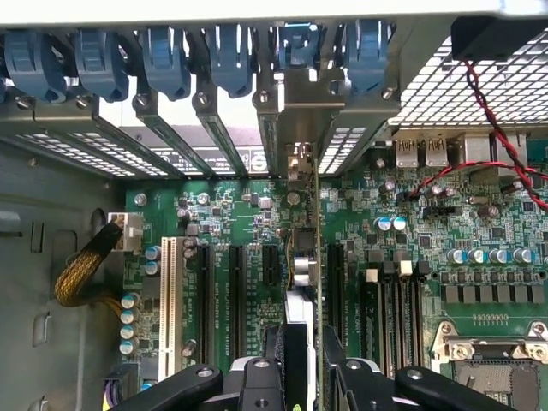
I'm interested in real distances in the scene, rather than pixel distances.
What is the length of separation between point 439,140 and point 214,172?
0.454 ft

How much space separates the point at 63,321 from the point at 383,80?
184 millimetres

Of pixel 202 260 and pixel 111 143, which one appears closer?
pixel 111 143

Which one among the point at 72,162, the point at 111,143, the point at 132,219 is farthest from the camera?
the point at 132,219

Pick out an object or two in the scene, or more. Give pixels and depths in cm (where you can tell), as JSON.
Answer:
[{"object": "gpu", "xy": [318, 257]}, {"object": "processor socket", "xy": [492, 364], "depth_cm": 20.3}]

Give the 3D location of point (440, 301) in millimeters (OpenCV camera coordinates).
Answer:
(105, 58, 209)

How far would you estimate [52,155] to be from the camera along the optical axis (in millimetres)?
154

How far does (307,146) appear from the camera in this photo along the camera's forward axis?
5.94 inches

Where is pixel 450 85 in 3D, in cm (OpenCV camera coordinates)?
(7.3, -5.1, 13.6)

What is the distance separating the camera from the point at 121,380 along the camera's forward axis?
0.620ft

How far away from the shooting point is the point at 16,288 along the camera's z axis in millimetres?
142

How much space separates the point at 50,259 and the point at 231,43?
0.138m

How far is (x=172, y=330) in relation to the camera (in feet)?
0.661

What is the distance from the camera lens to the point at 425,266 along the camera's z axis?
0.195m

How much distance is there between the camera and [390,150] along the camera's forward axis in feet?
0.682

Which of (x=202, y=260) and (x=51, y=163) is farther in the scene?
(x=202, y=260)

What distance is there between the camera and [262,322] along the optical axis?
212 mm

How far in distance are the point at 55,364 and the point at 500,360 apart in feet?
0.819
